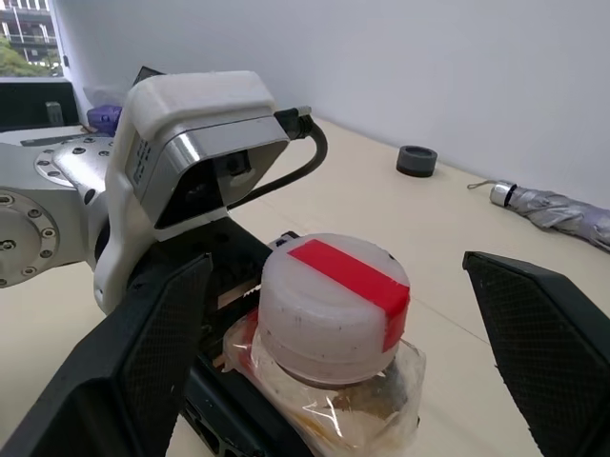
How far away does the white cap at pixel <335, 295> sit from the point where this was shot in inches?
around 3.8 inches
Is the spot at <578, 341> nearer the camera than the spot at <194, 161>, or is it the reverse?
the spot at <578, 341>
Estimate how far from the lens the spot at <578, 402> is. I need it in inches.
around 2.5 inches
1.4 inches: is the spot at <133, 299> farther than that from the camera? True or false?
true
